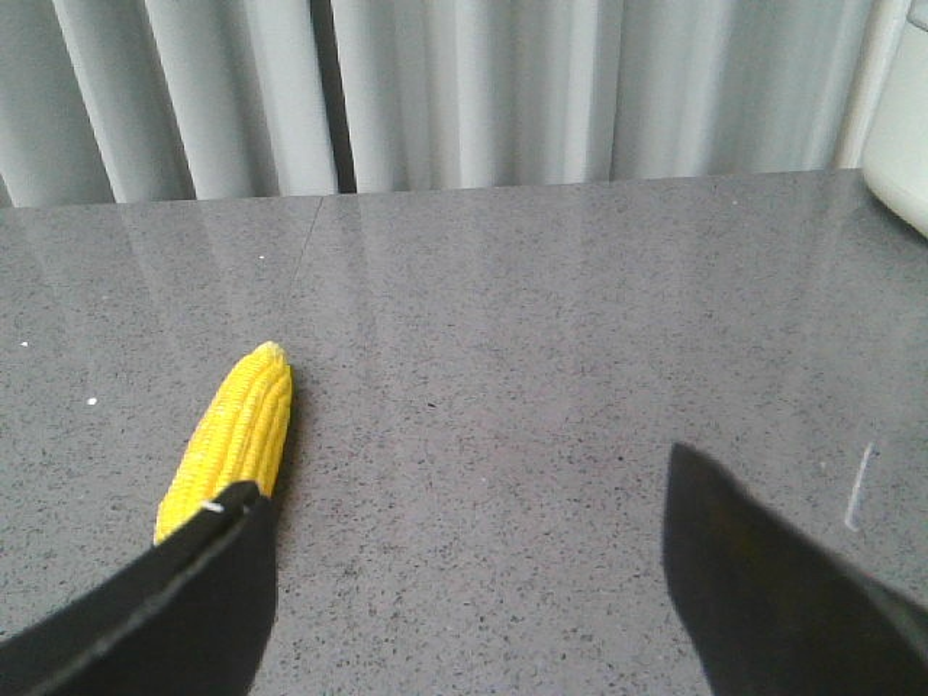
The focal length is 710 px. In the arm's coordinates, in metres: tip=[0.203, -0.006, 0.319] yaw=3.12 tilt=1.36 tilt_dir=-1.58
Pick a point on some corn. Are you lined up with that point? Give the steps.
Corn: pixel (237, 442)
Where the gripper would land if it went straight down: below the image
Error right in the image ~ -0.135 m
Error up in the image ~ 0.206 m
Image right, in the arm's axes = (cos(yaw), sin(yaw)) = (cos(3.12), sin(3.12)) = (-1.000, 0.022)
Image up, in the arm's axes = (-sin(yaw), cos(yaw)) = (-0.022, -1.000)
Move = error right * image right + error up * image up = -0.135 * (-1.000, 0.022) + 0.206 * (-0.022, -1.000) = (0.130, -0.209) m
New position = tip + move = (0.203, -0.006) + (0.130, -0.209) = (0.333, -0.215) m
Distance to move = sqrt(0.130**2 + (-0.209)**2) = 0.246 m
Lined up (within 0.02 m)? 0.246 >= 0.02, so no
